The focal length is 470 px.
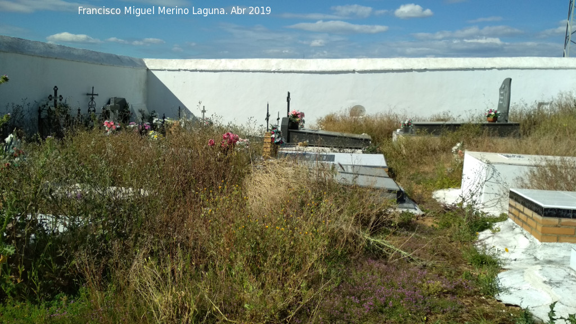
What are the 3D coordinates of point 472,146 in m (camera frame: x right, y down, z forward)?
(3.96, -0.33, 10.05)

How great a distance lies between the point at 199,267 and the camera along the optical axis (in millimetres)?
3783

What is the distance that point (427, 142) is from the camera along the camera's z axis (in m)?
10.9

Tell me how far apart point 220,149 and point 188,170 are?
1120 mm

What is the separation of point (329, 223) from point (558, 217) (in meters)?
2.10

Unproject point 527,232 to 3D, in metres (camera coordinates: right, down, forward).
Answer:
(2.42, 0.71, 4.71)

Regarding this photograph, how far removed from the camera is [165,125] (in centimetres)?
1088

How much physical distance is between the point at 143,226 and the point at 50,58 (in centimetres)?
983

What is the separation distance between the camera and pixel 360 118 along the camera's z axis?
48.0 ft

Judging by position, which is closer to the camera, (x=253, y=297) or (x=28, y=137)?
(x=253, y=297)

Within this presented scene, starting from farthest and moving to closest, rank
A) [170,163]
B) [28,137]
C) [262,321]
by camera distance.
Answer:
1. [28,137]
2. [170,163]
3. [262,321]

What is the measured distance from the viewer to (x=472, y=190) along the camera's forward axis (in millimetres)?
6980

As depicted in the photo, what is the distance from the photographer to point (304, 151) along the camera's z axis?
360 inches

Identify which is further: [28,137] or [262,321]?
[28,137]

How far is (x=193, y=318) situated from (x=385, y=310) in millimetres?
1437

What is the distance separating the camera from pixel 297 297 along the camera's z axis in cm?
353

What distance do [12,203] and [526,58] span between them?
1607 centimetres

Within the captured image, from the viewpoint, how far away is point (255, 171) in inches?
243

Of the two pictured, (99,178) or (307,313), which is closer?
(307,313)

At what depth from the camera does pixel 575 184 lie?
19.0ft

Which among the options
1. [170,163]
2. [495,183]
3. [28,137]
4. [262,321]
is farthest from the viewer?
[28,137]

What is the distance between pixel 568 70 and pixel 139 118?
13.9m

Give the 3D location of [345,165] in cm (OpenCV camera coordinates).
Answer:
(100, 5, 819)
